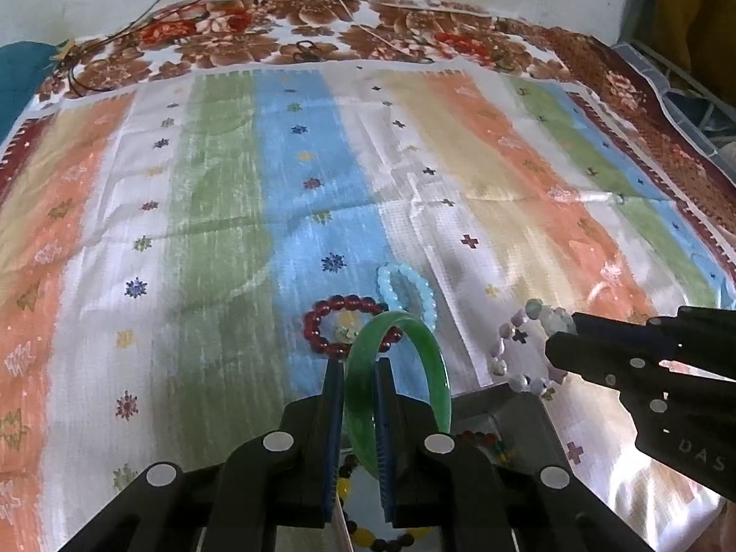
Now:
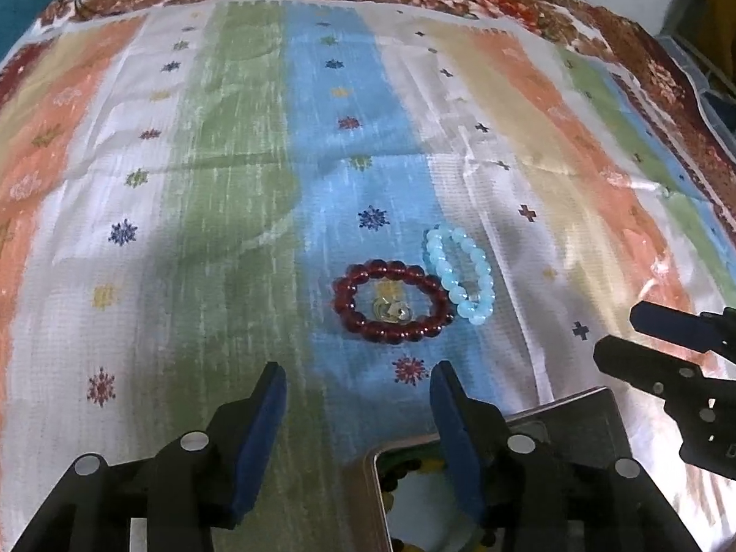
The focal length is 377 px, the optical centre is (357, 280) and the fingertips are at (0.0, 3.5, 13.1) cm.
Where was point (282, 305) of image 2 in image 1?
[263, 338]
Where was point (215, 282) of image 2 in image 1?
[211, 324]
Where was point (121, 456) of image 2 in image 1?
[144, 458]
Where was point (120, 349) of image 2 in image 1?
[140, 378]
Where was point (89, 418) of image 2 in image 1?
[117, 431]
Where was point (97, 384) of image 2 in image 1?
[123, 403]
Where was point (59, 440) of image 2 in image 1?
[93, 451]
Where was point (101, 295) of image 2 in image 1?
[122, 338]
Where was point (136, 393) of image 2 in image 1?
[155, 410]
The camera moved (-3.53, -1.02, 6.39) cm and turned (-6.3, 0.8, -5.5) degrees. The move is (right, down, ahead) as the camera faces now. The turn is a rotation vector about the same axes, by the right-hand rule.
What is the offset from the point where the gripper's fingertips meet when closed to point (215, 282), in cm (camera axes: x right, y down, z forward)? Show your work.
In image 1: (211, 324)
Lens distortion: too large to triangulate
Depth: about 23.2 cm
Right of the camera: about -9.2 cm
Down from the camera: about 0.1 cm
Offset = (right, down, depth) - fingertips = (-9.2, 0.1, 23.2) - (0.0, 3.5, 13.1) = (-9.2, -3.4, 10.1) cm
Would the fingertips close on that exact spot? no
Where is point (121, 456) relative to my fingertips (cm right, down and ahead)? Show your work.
In image 1: (144, 458)
Lens distortion: significant, but it mostly cancels in the depth
Corrected for the turn = (144, 458) rotated by (6.3, -0.8, 5.5) degrees = (132, 391)
Disparity in y = 391 - 456 = -65 px
Pixels from centre = 391 - 280 = 111 px
Depth = (focal length * move down - pixels from centre * move ahead) / disparity = (377 * (-1.02) - 111 * 6.39) / (-65) = (-384.54 - 709.29) / (-65) = -1093.83 / (-65) = 16.8 cm
Right of the camera: about -13.6 cm
Down from the camera: about 10.1 cm
Offset = (right, down, depth) - fingertips = (-13.6, 10.1, 16.8) - (0.0, 3.5, 13.1) = (-13.6, 6.6, 3.7) cm
Would the fingertips close on that exact spot? no
